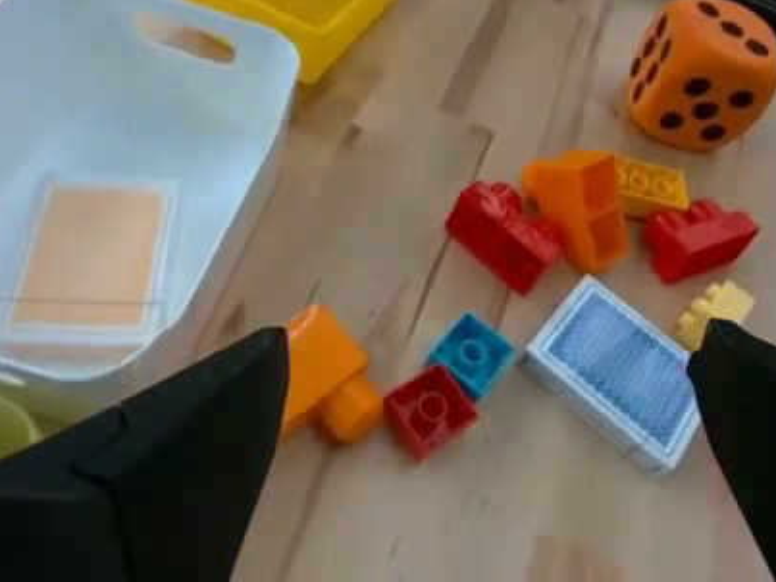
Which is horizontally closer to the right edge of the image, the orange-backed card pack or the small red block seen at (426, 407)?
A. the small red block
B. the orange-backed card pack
A. the small red block
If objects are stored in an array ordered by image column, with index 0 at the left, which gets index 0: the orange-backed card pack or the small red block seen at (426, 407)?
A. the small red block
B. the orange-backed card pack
B. the orange-backed card pack
